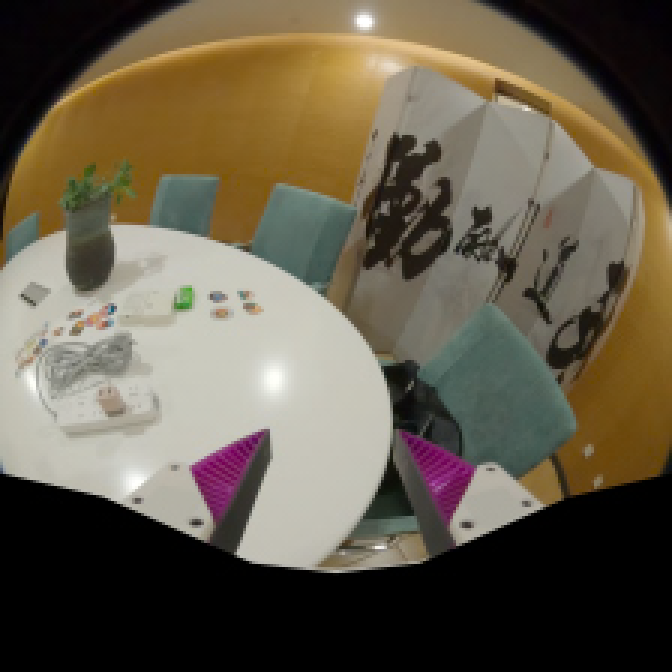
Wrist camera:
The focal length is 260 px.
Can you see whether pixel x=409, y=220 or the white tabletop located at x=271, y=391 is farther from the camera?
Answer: Pixel x=409, y=220.
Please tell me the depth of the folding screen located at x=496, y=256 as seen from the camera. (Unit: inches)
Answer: 39.2 in.
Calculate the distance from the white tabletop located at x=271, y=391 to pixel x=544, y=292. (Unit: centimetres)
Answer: 138.1 cm.
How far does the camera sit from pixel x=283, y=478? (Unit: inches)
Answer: 13.6 in.
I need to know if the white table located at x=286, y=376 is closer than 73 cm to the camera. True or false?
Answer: True.
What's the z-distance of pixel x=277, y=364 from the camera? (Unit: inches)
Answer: 20.7 in.
